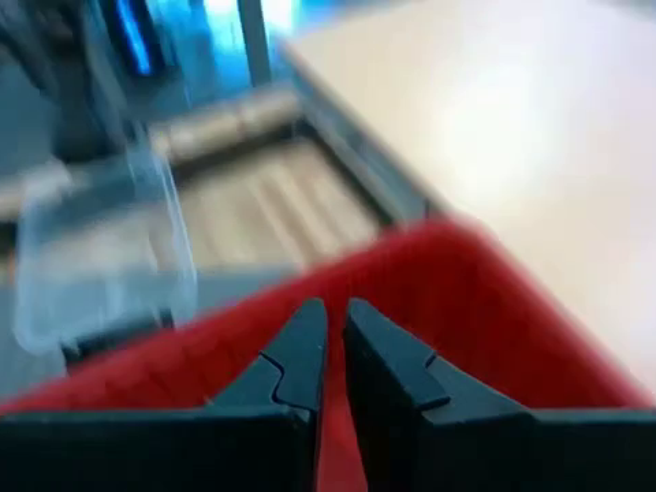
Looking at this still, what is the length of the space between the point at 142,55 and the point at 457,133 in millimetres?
2426

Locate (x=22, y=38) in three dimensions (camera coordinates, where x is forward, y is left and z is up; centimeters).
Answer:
(35.6, 25.9, 17.6)

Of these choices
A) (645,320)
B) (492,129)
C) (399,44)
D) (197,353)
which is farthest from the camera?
(399,44)

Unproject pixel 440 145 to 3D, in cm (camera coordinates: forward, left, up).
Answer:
(75.1, -18.5, 16.7)

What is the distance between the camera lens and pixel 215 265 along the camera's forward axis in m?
0.665

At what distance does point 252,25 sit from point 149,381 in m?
2.148

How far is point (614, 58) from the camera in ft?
2.923

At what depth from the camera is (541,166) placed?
0.709 m

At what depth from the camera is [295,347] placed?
0.255 ft

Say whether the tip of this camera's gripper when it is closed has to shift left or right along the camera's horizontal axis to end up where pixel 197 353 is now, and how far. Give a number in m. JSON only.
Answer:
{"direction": "left", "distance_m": 0.117}

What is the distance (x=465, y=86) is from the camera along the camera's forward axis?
855 mm

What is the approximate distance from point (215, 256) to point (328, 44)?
0.583m

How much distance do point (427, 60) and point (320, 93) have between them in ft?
0.762

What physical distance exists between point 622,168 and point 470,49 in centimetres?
40.4

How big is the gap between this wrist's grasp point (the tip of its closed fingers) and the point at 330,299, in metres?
0.301

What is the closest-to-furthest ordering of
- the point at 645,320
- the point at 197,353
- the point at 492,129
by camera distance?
1. the point at 197,353
2. the point at 645,320
3. the point at 492,129

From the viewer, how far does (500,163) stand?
71.8 centimetres

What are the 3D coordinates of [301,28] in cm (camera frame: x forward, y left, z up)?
(104.5, 6.5, 51.6)

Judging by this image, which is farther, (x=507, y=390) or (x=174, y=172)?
(x=174, y=172)

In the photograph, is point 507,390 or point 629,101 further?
point 629,101

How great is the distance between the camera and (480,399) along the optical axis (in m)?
0.062

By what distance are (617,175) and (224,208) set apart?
609 mm

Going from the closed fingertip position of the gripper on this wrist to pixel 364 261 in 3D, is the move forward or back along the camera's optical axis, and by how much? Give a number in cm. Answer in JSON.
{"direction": "forward", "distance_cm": 30.1}

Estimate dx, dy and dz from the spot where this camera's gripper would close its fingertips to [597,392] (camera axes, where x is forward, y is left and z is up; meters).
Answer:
(0.231, -0.196, -0.091)

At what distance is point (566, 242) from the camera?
24.24 inches

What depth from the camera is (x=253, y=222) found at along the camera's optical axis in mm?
719

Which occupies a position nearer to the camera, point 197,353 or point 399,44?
point 197,353
